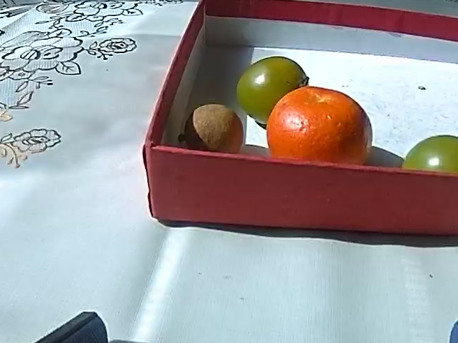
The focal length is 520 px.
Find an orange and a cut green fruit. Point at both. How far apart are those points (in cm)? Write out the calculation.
Orange: at (314, 125), depth ≈ 20.1 cm
Cut green fruit: at (438, 153), depth ≈ 19.3 cm
Difference in the image plane ≈ 4.9 cm
Depth difference = 20.1 - 19.3 = 0.8 cm
Total distance = √(difference in the image plane² + depth difference²) = √(4.9² + 0.8²) = 5.0 cm
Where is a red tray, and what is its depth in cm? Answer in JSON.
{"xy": [252, 188], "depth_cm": 18.4}
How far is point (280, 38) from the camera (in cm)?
33.1
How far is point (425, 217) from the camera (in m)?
0.190
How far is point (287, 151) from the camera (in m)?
0.203
